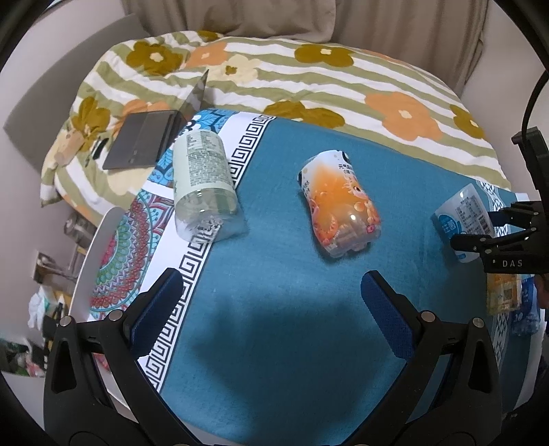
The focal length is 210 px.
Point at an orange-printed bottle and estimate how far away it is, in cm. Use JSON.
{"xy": [346, 220], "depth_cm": 15.9}
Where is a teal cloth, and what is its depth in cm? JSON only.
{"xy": [283, 355], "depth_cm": 16.1}
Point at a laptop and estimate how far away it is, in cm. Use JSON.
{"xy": [145, 135], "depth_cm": 57.0}
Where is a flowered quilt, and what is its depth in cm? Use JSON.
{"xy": [363, 93], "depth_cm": 61.0}
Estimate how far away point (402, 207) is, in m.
0.220
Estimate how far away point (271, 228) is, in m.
0.218
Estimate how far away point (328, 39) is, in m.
0.795
